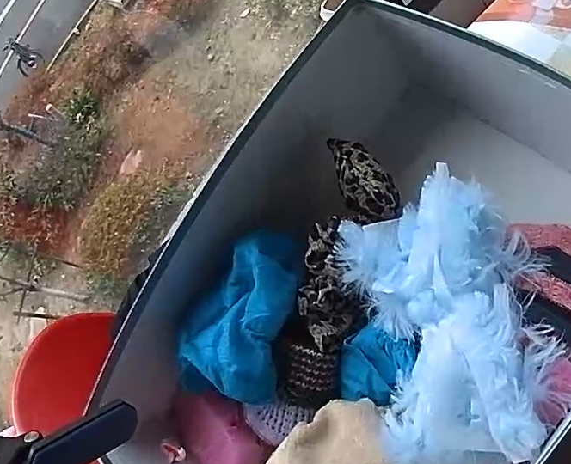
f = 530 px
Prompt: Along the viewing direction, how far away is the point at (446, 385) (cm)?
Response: ~18.9 centimeters

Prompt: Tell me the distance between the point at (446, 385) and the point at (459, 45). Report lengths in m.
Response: ~0.157 meters

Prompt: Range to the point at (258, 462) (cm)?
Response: ~29.0 centimeters

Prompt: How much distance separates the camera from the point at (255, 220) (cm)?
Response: ~30.8 centimeters

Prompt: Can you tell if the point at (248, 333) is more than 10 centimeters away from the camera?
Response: yes

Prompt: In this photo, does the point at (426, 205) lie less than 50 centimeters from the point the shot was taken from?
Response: yes

